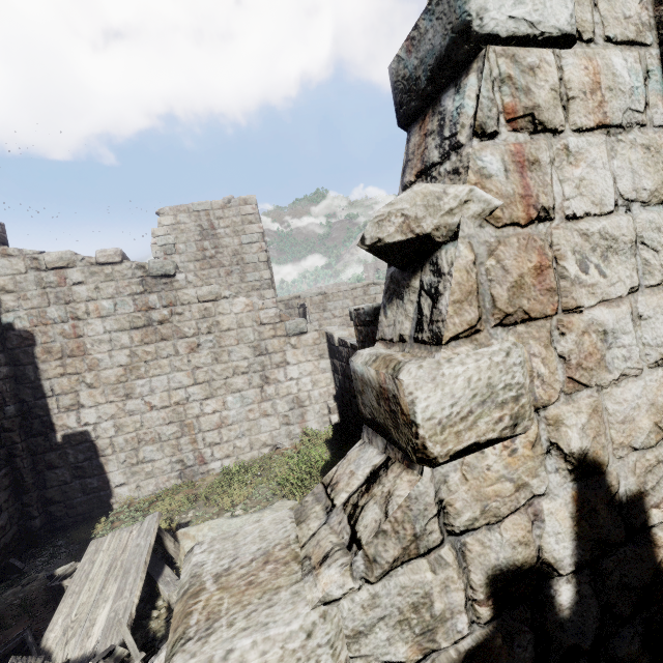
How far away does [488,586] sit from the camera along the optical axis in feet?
5.37

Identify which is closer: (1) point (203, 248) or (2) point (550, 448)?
(2) point (550, 448)

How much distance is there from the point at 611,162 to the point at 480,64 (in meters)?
0.97

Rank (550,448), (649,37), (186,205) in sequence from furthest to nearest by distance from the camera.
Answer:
(186,205) > (649,37) > (550,448)

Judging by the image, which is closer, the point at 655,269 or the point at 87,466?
the point at 655,269

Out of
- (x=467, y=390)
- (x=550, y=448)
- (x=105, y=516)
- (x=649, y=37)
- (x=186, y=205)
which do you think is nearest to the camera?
(x=467, y=390)

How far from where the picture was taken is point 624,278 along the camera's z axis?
6.34 feet

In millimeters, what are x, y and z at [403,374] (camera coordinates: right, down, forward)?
(335, 200, 1544)

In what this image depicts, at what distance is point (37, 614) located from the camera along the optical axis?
5789 mm

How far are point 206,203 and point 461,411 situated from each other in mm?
15393

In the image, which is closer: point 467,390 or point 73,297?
point 467,390

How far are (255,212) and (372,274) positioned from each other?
58.7 metres

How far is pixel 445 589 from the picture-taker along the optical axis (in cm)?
156

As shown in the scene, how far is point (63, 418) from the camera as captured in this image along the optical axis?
890cm

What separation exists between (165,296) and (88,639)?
7.44 metres

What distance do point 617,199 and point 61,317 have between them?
447 inches

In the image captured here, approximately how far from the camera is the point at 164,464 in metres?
9.60

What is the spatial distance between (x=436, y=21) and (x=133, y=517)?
10.8 meters

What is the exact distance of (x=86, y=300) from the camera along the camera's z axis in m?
9.08

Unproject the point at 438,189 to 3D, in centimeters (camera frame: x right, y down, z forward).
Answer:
(53, -71, 165)

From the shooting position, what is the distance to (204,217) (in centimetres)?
1445

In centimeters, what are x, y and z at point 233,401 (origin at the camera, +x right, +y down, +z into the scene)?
(-299, 214, 1012)

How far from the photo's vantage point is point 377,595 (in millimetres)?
1456
